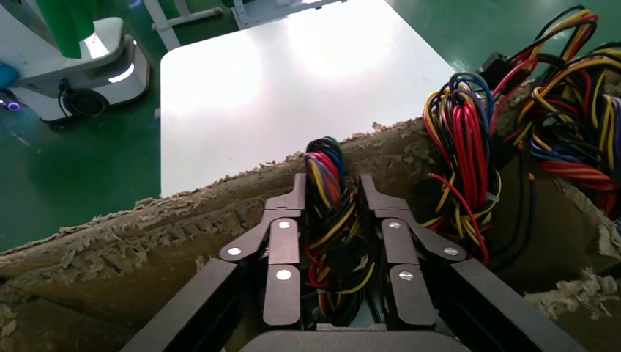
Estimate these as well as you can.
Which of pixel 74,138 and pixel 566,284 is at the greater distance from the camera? Pixel 74,138.
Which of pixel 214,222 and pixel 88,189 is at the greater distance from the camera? Pixel 88,189.
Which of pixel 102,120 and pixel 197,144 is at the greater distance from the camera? Pixel 102,120.
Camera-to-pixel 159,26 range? Roughly 1.27 m.
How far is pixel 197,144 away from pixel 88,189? Roughly 1.14 m.
